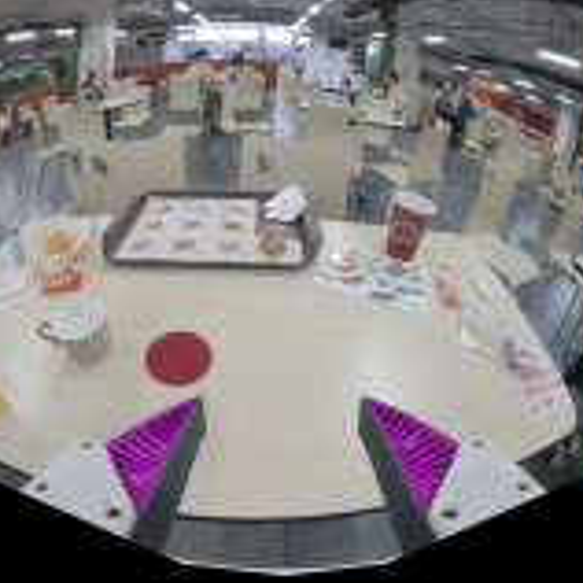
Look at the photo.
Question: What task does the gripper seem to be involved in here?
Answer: It seems to be tidying or moving items on a table in a dining area, perhaps placing a cup on the coaster.

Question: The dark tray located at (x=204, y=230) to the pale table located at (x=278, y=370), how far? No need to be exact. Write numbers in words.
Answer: Fourteen inches.

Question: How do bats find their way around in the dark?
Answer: Many bats use echolocation, making high-pitched sounds and listening for the echoes.

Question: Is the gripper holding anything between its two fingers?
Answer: No, it's empty.

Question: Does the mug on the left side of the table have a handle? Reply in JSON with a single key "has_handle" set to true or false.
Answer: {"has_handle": true}

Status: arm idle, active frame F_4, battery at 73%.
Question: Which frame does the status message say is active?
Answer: F_4

